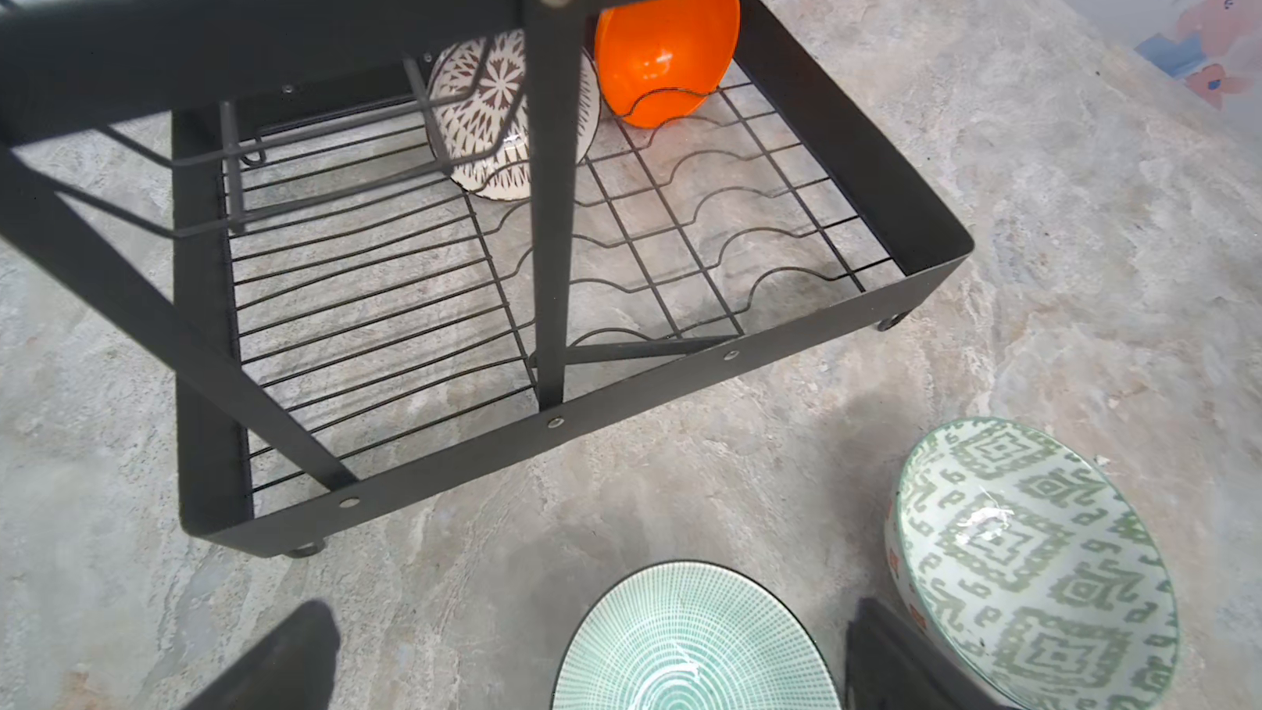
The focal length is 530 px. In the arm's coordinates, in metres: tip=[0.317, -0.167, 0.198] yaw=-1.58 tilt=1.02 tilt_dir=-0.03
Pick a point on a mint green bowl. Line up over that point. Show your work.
Mint green bowl: at (691, 690)
Where the gripper would land: (578, 654)
Error right in the picture: about 0.052 m
Error up in the picture: about -0.014 m
Picture right, in the arm's axes = (cos(yaw), sin(yaw)) = (cos(-1.58), sin(-1.58)) = (-0.009, -1.000)
Picture up, in the arm's axes = (-sin(yaw), cos(yaw)) = (1.000, -0.009)
Move = error right * picture right + error up * picture up = 0.052 * (-0.009, -1.000) + (-0.014) * (1.000, -0.009) = (-0.014, -0.052) m
Target = tip + move = (0.317, -0.167) + (-0.014, -0.052) = (0.303, -0.219) m
Length of the move = sqrt((-0.014)^2 + (-0.052)^2) = 0.054 m
Lined up before the move (within 0.02 m)? 0.054 >= 0.02, so no
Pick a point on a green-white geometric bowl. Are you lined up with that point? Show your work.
Green-white geometric bowl: at (1031, 569)
Where the gripper would land: (578, 654)
Error right in the picture: about 0.233 m
Error up in the picture: about 0.033 m
Picture right, in the arm's axes = (cos(yaw), sin(yaw)) = (cos(-1.58), sin(-1.58)) = (-0.009, -1.000)
Picture up, in the arm's axes = (-sin(yaw), cos(yaw)) = (1.000, -0.009)
Move = error right * picture right + error up * picture up = 0.233 * (-0.009, -1.000) + 0.033 * (1.000, -0.009) = (0.031, -0.233) m
Target = tip + move = (0.317, -0.167) + (0.031, -0.233) = (0.348, -0.400) m
Length of the move = sqrt(0.031^2 + (-0.233)^2) = 0.235 m
Lined up (within 0.02 m)? 0.235 >= 0.02, so no
